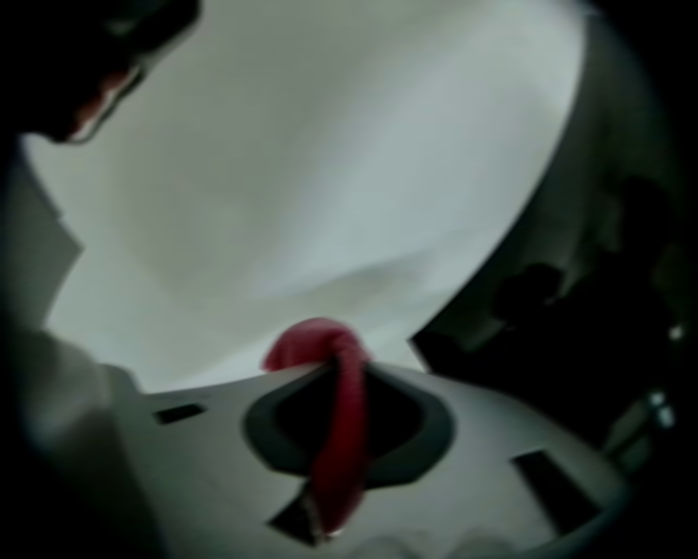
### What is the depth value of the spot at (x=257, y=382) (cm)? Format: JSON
{"answer_cm": 6.7}

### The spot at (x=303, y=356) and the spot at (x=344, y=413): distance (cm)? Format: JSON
{"answer_cm": 5.1}

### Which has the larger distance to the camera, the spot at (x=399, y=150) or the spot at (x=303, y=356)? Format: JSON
{"answer": "spot at (x=399, y=150)"}

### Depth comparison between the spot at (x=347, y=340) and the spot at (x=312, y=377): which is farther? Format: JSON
{"answer": "spot at (x=347, y=340)"}

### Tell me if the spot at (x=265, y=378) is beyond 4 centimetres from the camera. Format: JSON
{"answer": true}

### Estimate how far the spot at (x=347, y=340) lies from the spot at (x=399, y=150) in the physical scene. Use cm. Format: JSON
{"answer_cm": 23.8}

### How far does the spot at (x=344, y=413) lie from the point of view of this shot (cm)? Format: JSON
{"answer_cm": 7.6}

